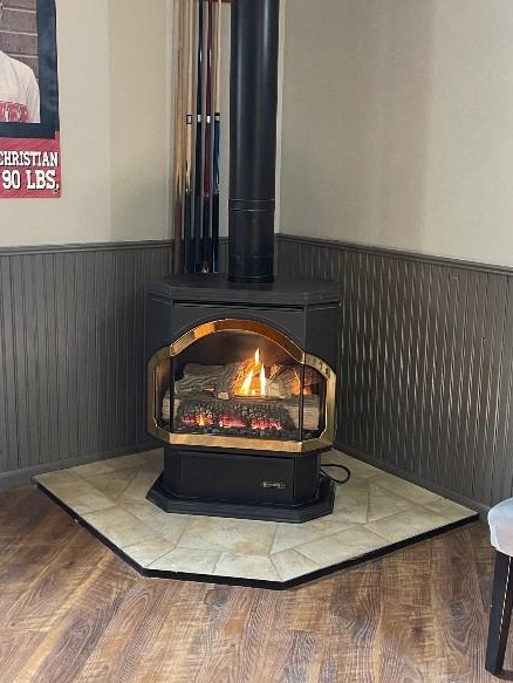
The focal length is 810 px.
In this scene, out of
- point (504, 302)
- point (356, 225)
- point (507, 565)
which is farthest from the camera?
point (356, 225)

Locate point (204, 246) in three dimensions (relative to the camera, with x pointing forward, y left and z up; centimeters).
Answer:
(370, 24, 43)

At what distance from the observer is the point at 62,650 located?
7.56 feet

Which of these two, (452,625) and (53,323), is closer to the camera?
(452,625)

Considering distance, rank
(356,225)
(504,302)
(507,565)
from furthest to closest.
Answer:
(356,225) > (504,302) > (507,565)

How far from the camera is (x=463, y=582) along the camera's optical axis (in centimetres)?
271

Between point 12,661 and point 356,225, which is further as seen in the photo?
point 356,225

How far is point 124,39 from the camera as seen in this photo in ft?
11.0

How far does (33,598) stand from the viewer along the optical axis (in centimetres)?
257

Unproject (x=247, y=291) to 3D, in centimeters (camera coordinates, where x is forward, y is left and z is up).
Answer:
(297, 3, 18)

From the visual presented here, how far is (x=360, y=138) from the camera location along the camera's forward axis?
3476mm

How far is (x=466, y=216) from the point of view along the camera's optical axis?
10.2ft

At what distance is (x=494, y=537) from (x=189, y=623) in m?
0.93

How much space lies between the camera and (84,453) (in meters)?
3.62

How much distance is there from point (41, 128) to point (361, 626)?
7.21 feet

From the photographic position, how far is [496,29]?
2893 millimetres

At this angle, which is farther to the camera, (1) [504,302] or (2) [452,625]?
(1) [504,302]

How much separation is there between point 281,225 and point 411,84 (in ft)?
3.28

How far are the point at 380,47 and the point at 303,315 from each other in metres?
1.24

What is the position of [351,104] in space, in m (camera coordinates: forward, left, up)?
(3.49, -0.41, 1.03)

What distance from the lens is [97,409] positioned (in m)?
3.62

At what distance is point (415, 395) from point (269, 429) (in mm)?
710

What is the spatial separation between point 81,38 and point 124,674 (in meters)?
2.38
